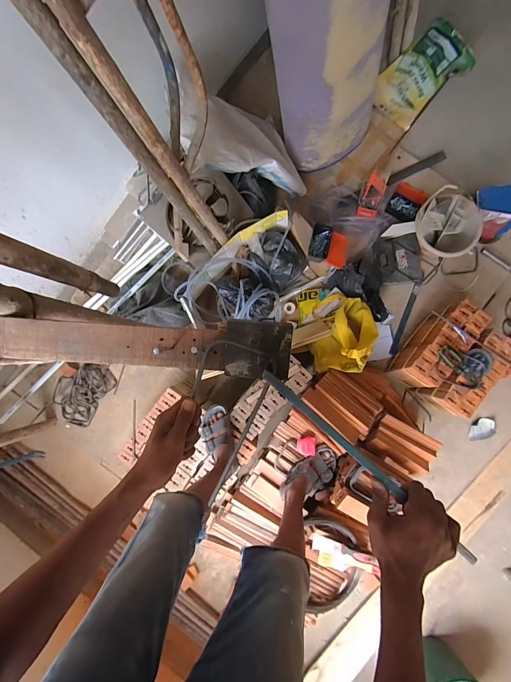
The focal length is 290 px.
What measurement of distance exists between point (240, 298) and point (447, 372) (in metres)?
0.818

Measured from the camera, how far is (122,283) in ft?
4.327

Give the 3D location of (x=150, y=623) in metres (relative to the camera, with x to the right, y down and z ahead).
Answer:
(-0.171, 0.462, 0.480)

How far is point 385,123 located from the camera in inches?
52.17

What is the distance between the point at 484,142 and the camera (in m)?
1.515

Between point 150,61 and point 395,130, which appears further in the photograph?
point 395,130

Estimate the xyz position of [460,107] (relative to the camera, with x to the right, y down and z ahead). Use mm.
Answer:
(1047, -1191, 1496)

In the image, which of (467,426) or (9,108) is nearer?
(9,108)

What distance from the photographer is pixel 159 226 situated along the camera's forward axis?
1.176 metres

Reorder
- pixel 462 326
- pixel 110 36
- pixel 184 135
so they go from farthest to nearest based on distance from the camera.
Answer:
pixel 462 326
pixel 184 135
pixel 110 36

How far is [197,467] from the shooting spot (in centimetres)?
112.9

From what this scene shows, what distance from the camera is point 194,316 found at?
1.129m

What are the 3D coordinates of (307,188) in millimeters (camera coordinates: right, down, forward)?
(241, -699, 1347)

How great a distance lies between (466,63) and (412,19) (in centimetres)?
29.5

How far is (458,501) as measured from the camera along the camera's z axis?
4.239 feet

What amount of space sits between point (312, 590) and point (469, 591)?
0.863m

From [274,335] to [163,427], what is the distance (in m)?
0.196

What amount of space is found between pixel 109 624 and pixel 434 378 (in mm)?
1128

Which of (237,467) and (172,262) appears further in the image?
(172,262)

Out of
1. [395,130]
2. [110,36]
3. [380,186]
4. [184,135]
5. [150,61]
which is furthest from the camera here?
[395,130]

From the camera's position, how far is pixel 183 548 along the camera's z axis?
602mm

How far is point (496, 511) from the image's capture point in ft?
4.273

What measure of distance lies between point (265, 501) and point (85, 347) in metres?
0.984
